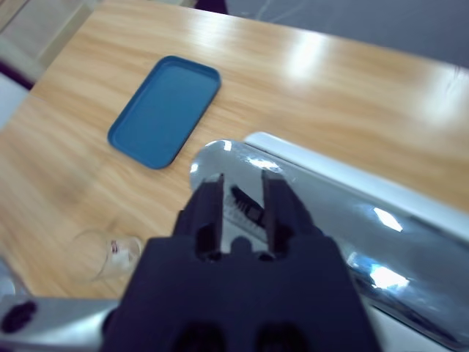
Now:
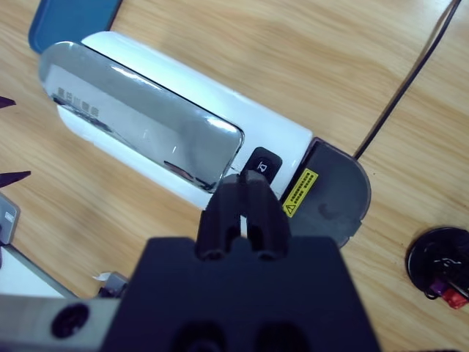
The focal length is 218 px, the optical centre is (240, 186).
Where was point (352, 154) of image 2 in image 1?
out of view
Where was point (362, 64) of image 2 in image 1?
[457, 169]
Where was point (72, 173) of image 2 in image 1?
[122, 273]
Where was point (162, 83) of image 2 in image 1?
[357, 190]
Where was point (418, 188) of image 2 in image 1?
out of view
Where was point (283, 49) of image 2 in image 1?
[369, 154]
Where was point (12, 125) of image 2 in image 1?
[66, 214]
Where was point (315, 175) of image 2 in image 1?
out of view
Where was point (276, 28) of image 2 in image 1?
[359, 136]
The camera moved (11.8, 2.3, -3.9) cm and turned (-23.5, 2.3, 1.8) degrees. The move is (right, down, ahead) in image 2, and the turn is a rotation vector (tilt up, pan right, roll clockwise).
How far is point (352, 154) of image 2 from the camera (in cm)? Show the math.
In image 1: out of view, so can't triangulate
Estimated depth ≈ 33.7 cm
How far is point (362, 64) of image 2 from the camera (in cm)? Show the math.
In image 1: (457, 169)
Lens distortion: too large to triangulate
Estimated depth ≈ 32.1 cm
